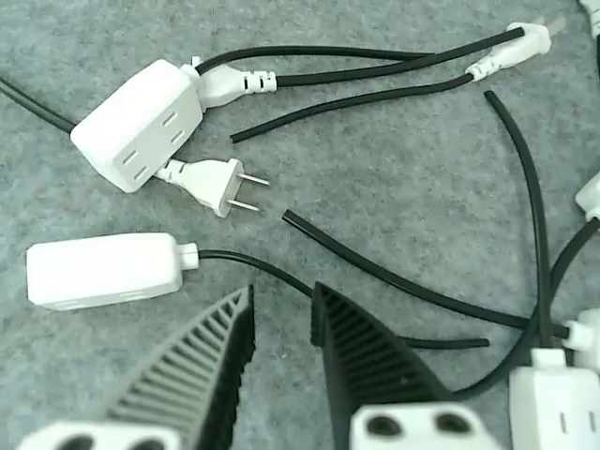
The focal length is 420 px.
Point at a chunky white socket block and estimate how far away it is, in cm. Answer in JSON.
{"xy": [142, 123], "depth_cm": 16.4}
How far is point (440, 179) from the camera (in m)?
0.21
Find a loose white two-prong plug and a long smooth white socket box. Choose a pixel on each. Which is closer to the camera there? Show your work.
Loose white two-prong plug: at (211, 183), depth ≈ 18.1 cm
Long smooth white socket box: at (104, 272), depth ≈ 15.0 cm
Comparison: 15.0 < 18.1
Answer: long smooth white socket box
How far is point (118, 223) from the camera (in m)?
0.18
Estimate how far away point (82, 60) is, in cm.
20.7
